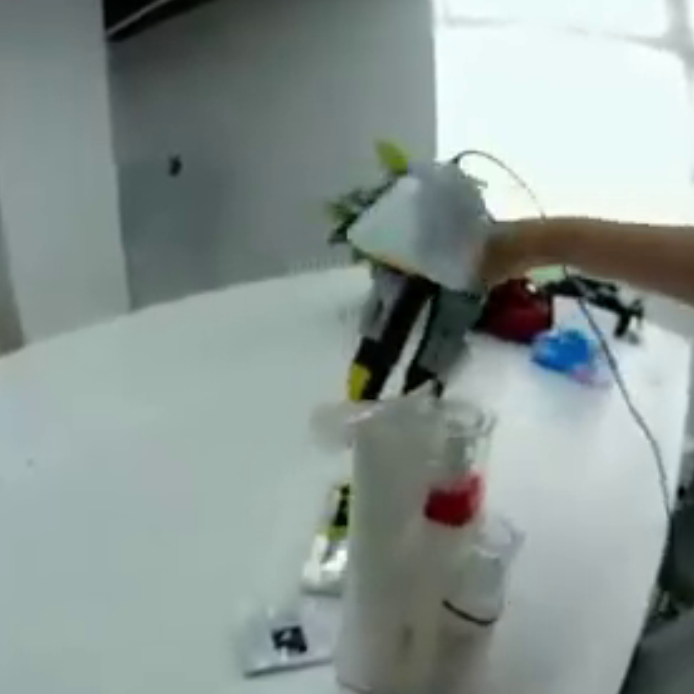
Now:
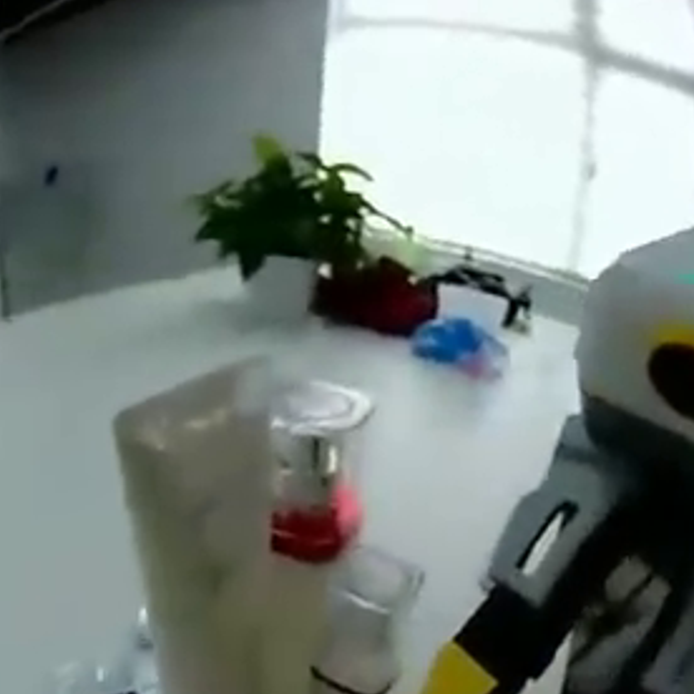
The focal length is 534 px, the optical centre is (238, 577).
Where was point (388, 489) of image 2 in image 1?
[504, 482]
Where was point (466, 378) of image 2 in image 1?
[578, 386]
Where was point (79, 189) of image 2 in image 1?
[203, 180]
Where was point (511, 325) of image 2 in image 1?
[623, 335]
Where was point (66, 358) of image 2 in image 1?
[214, 347]
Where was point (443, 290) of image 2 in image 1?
[559, 301]
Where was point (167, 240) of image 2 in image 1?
[293, 227]
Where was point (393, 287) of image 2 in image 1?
[514, 299]
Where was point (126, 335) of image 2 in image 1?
[268, 328]
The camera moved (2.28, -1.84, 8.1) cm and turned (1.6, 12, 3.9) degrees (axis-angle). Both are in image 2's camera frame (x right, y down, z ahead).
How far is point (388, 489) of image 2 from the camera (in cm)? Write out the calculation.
Same point in image 1: (504, 482)
Lens distortion: too large to triangulate
Depth by eye ~ 44.1 cm
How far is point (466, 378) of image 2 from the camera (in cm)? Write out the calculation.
Same point in image 1: (578, 386)
Lens distortion: too large to triangulate
Depth by eye ~ 71.3 cm
